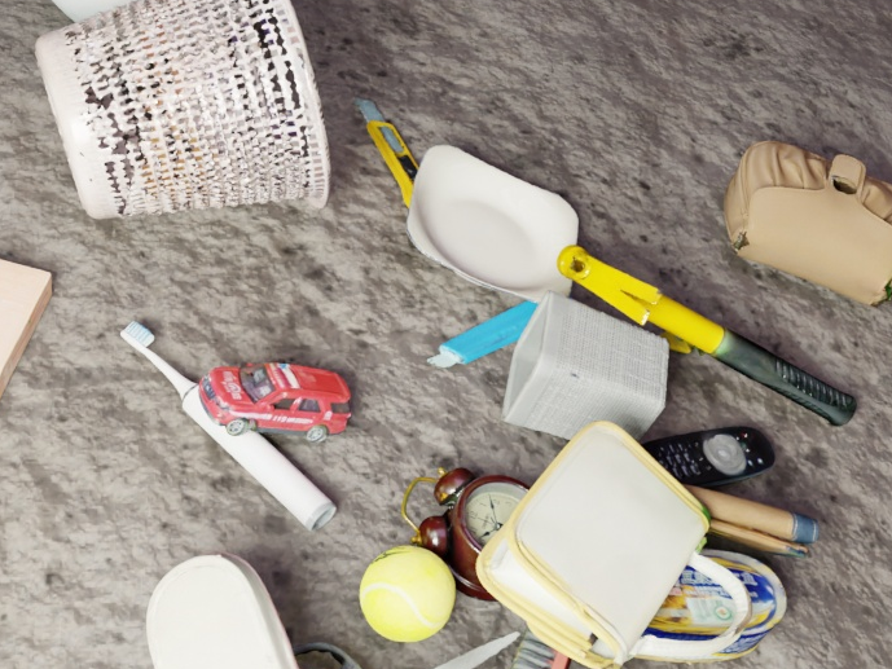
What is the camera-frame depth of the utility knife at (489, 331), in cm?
103.5
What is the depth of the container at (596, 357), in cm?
98.1
